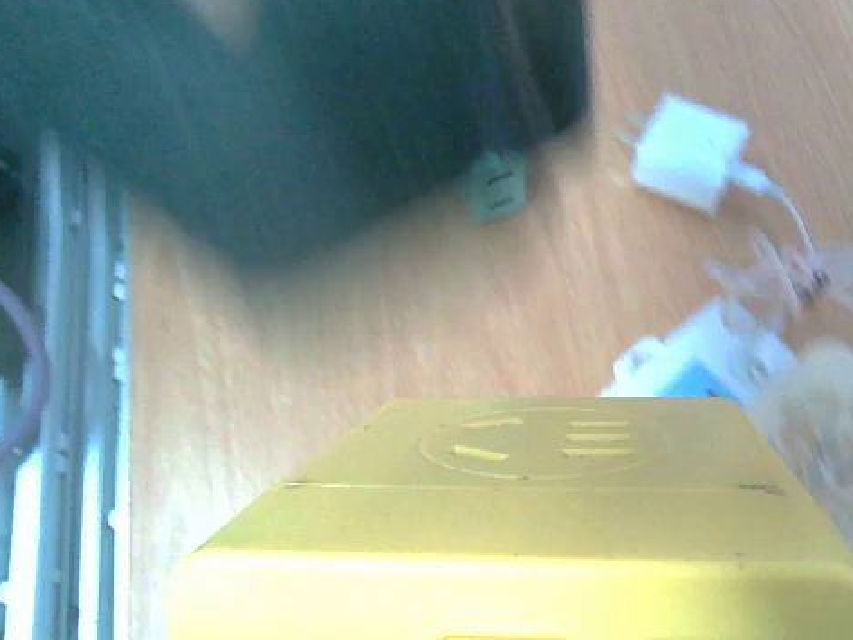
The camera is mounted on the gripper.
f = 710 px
The real width of the plug at (x=687, y=152) is roughly 4.6 centimetres.
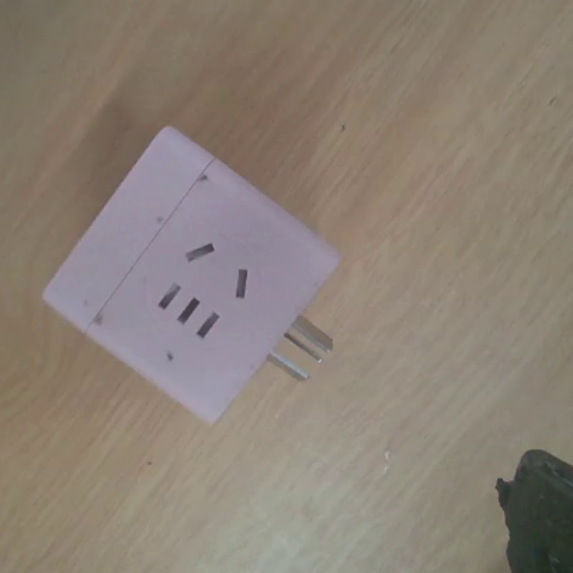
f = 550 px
The real width of the pink plug adapter at (x=191, y=273) is roughly 5.8 centimetres.
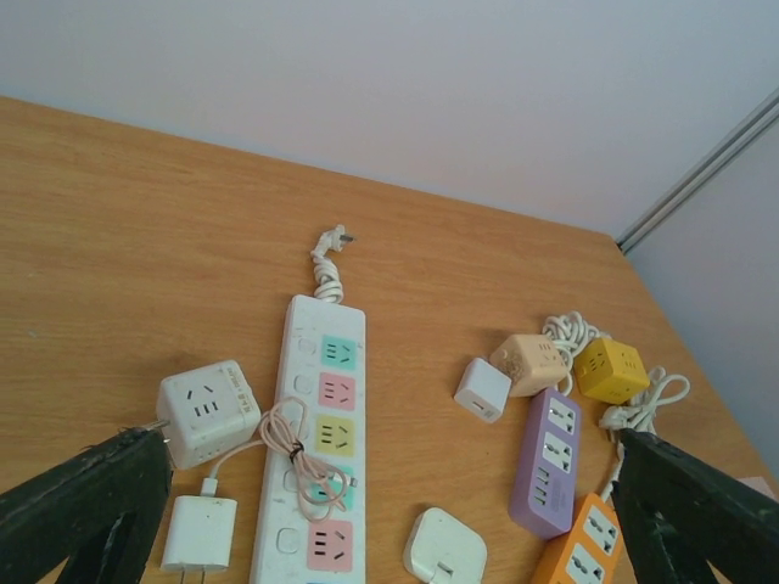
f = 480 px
The real width of the white cube socket at (x=482, y=392) is roughly 5.2 centimetres.
